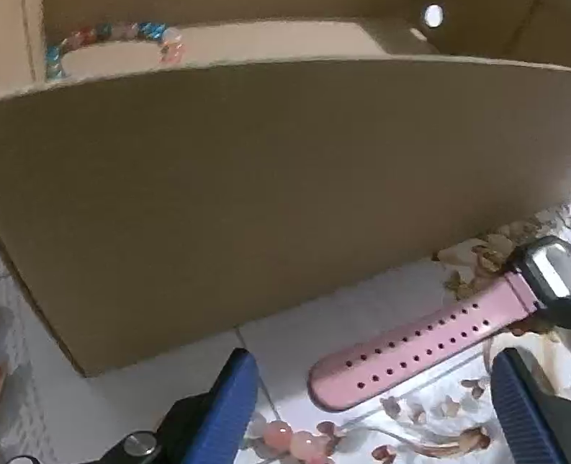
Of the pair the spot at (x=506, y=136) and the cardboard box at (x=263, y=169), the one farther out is the spot at (x=506, y=136).
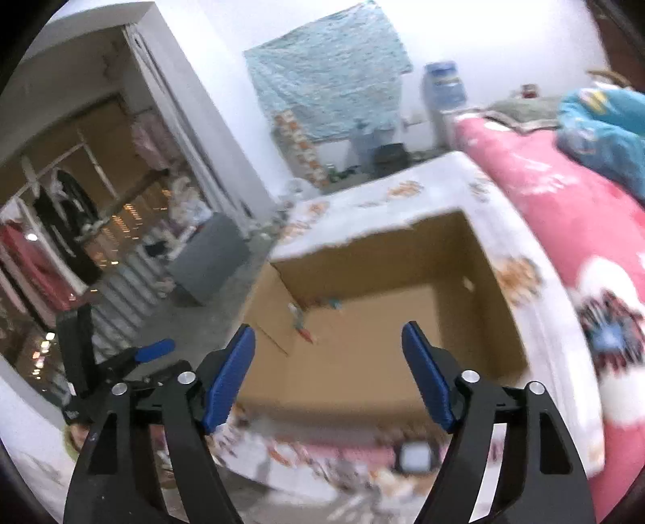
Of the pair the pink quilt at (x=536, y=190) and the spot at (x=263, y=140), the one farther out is the spot at (x=263, y=140).
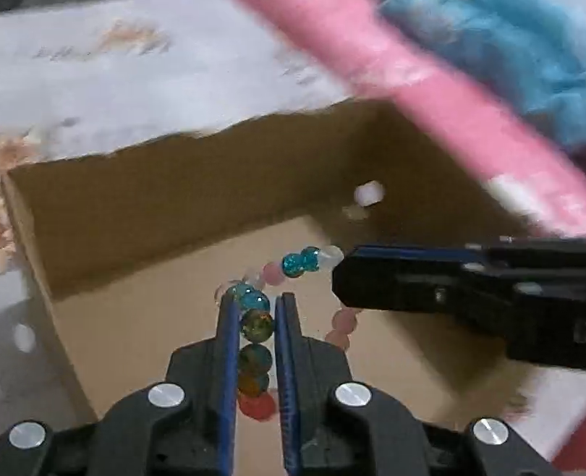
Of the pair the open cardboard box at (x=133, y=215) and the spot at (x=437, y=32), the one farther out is the spot at (x=437, y=32).
